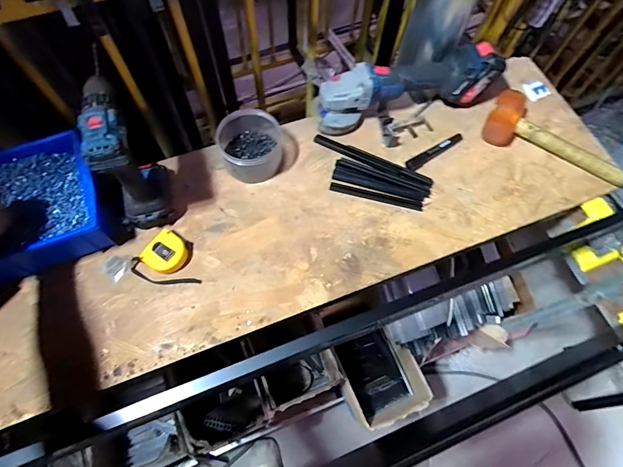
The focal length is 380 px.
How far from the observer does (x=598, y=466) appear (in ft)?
4.71

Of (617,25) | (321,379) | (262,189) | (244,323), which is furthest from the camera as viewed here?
(617,25)

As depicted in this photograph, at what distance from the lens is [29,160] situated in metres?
0.68

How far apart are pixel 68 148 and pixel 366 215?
0.56 meters

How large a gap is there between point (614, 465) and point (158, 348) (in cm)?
175.1

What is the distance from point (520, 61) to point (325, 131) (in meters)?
0.51

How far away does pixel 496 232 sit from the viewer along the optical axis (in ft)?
2.29

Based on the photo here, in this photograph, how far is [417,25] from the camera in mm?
768

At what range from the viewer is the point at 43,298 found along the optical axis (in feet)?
2.11

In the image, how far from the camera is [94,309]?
631 mm

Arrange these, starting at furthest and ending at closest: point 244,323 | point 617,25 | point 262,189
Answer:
point 617,25
point 262,189
point 244,323

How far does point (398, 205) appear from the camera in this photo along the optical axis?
71.1 cm

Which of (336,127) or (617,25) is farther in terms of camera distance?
(617,25)

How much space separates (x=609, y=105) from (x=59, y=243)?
9.011 ft

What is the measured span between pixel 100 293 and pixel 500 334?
109.3 cm

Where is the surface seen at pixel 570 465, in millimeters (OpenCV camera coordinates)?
(932, 836, 1358)

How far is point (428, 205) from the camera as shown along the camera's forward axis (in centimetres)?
71.5

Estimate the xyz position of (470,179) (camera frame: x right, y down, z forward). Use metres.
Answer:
(0.311, -0.107, 0.740)

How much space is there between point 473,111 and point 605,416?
1.38 metres

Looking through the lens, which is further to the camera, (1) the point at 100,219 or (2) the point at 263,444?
(2) the point at 263,444

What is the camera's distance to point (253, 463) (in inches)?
52.39

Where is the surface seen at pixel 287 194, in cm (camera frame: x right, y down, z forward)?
(-4.6, -7.3, 71.1)

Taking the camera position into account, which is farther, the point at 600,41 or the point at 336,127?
the point at 600,41
